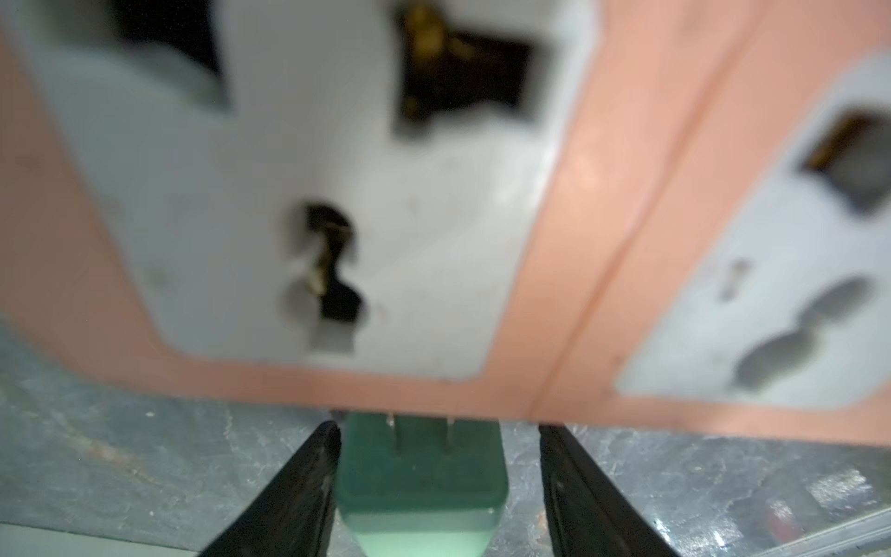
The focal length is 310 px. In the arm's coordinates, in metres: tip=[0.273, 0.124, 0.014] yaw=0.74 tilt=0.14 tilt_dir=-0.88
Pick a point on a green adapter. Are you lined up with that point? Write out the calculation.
Green adapter: at (420, 481)
Spot straight below the gripper: (440, 447)
Gap right in the picture ≈ -0.004 m
Gap up in the picture ≈ 0.018 m (as if seen from straight overhead; perspective puts the point's pixel below the landing spot)
Picture right, in the arm's axes = (cos(yaw), sin(yaw)) = (cos(0.74), sin(0.74)) = (0.738, 0.674)
Picture up, in the arm's axes = (-sin(yaw), cos(yaw)) = (-0.674, 0.738)
Move = gap right × picture right + gap up × picture up = -0.004 × (0.738, 0.674) + 0.018 × (-0.674, 0.738) = (-0.015, 0.011) m
New position = tip + move = (0.273, 0.124) + (-0.015, 0.011) = (0.258, 0.135) m
Length of the move = √((-0.015)² + 0.011²) = 0.019 m
Lined up (within 0.02 m)? 0.019 < 0.02, so yes
